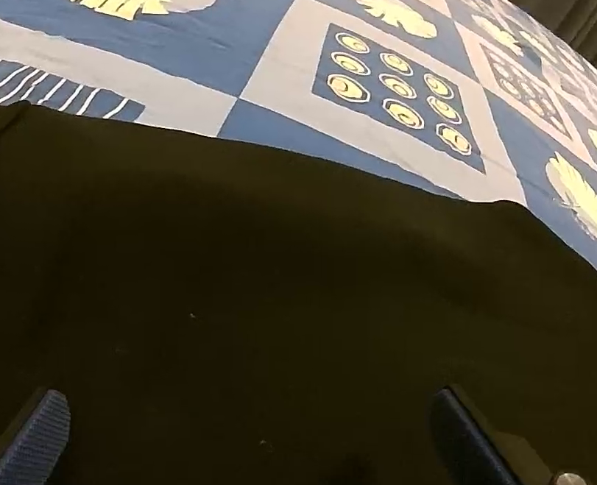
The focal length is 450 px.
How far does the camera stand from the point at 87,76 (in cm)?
21.9

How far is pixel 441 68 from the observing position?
17.58 inches

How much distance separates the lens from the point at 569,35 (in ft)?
8.197

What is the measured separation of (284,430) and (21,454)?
79 mm

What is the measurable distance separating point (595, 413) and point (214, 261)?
0.731 ft

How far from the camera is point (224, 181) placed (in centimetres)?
17.2

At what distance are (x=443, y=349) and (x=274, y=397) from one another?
80 millimetres

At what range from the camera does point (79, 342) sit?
120 mm

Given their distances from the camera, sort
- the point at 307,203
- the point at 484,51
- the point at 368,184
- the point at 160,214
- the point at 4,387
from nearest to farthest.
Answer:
the point at 4,387
the point at 160,214
the point at 307,203
the point at 368,184
the point at 484,51

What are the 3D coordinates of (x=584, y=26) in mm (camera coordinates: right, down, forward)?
(2043, -1507, 2417)

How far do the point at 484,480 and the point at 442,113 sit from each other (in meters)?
0.333

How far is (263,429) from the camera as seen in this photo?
0.128 meters

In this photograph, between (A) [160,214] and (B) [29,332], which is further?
(A) [160,214]

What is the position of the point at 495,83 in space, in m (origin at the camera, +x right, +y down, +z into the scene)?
(0.253, -0.201, 0.507)

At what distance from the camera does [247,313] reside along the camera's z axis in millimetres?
149

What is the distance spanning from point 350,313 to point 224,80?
174 millimetres

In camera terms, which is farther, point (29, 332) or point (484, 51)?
point (484, 51)

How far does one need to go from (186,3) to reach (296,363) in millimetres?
306

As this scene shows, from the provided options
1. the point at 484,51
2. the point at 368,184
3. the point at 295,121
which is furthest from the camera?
the point at 484,51

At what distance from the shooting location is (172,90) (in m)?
0.239

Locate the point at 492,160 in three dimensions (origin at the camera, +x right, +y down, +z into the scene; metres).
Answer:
(0.162, -0.068, 0.346)

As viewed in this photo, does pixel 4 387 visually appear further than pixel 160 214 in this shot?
No

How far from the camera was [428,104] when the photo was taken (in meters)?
0.362
